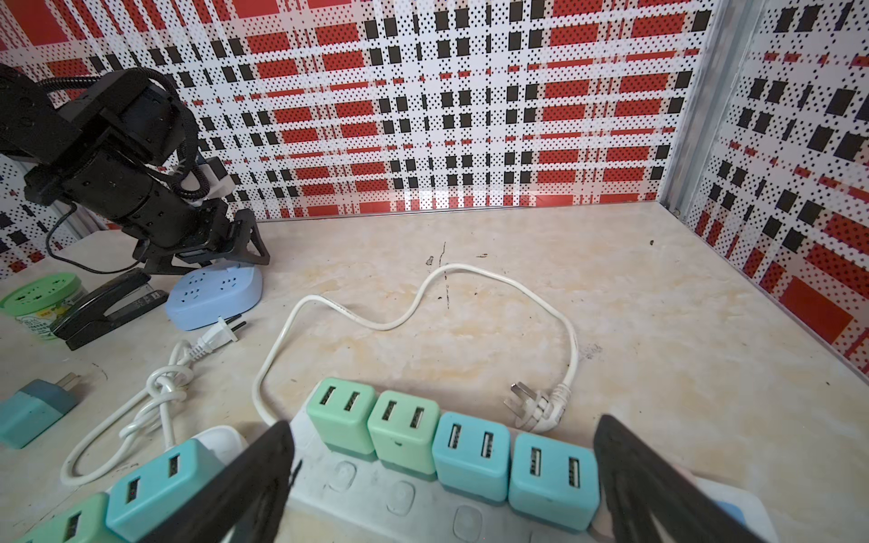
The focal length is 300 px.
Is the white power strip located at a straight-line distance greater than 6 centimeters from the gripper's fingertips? Yes.
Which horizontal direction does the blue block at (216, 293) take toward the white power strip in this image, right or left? right
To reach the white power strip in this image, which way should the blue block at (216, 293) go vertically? down
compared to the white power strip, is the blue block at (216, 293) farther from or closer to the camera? farther
